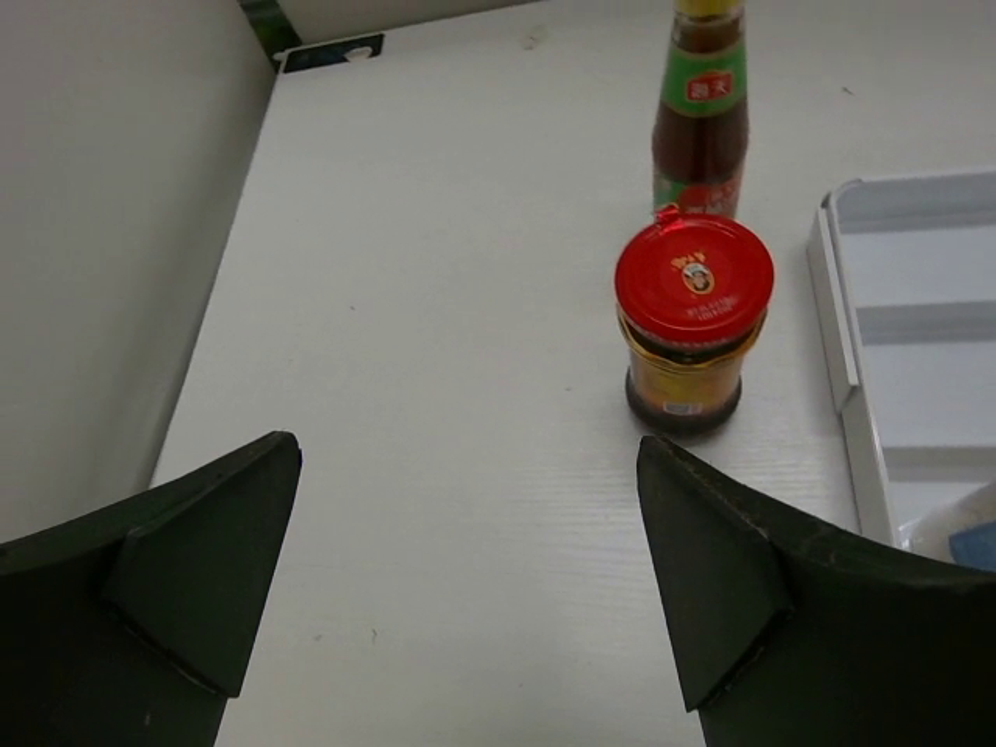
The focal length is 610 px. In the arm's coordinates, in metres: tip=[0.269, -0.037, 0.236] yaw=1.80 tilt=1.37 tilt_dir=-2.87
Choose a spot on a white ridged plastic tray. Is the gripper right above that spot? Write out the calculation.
White ridged plastic tray: at (872, 312)
Where the gripper would land: (559, 590)
Error right in the picture ≈ 0.191 m
Error up in the picture ≈ 0.145 m
Picture right, in the arm's axes = (cos(yaw), sin(yaw)) = (cos(1.80), sin(1.80)) = (-0.227, 0.974)
Picture up, in the arm's axes = (-sin(yaw), cos(yaw)) = (-0.974, -0.227)
Move = error right × picture right + error up × picture up = 0.191 × (-0.227, 0.974) + 0.145 × (-0.974, -0.227) = (-0.185, 0.153) m
Target = tip + move = (0.269, -0.037) + (-0.185, 0.153) = (0.084, 0.116) m
Distance to move = √((-0.185)² + 0.153²) = 0.240 m
Lined up (within 0.02 m)? 0.240 ≥ 0.02, so no
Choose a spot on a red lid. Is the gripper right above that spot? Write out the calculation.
Red lid: at (696, 319)
Where the gripper would land: (559, 590)
Error right in the picture ≈ 0.074 m
Error up in the picture ≈ 0.085 m
Picture right, in the arm's axes = (cos(yaw), sin(yaw)) = (cos(1.80), sin(1.80)) = (-0.227, 0.974)
Picture up, in the arm's axes = (-sin(yaw), cos(yaw)) = (-0.974, -0.227)
Move = error right × picture right + error up × picture up = 0.074 × (-0.227, 0.974) + 0.085 × (-0.974, -0.227) = (-0.100, 0.053) m
Target = tip + move = (0.269, -0.037) + (-0.100, 0.053) = (0.169, 0.016) m
Distance to move = √((-0.100)² + 0.053²) = 0.113 m
Lined up (within 0.02 m)? 0.113 ≥ 0.02, so no
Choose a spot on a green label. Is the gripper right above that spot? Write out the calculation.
Green label: at (704, 103)
Where the gripper would land: (559, 590)
Error right in the picture ≈ 0.096 m
Error up in the picture ≈ 0.209 m
Picture right, in the arm's axes = (cos(yaw), sin(yaw)) = (cos(1.80), sin(1.80)) = (-0.227, 0.974)
Picture up, in the arm's axes = (-sin(yaw), cos(yaw)) = (-0.974, -0.227)
Move = error right × picture right + error up × picture up = 0.096 × (-0.227, 0.974) + 0.209 × (-0.974, -0.227) = (-0.225, 0.046) m
Target = tip + move = (0.269, -0.037) + (-0.225, 0.046) = (0.044, 0.009) m
Distance to move = √((-0.225)² + 0.046²) = 0.230 m
Lined up (within 0.02 m)? 0.230 ≥ 0.02, so no
